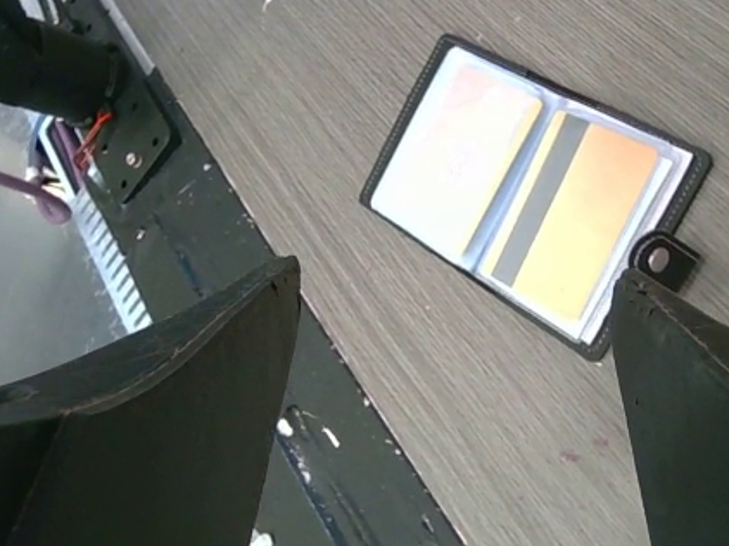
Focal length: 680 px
For alignment with the card holder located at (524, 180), the direction of travel is right.
Counting only the direction the gripper points, the card holder is ahead of the jaw tips by 0.131 m.
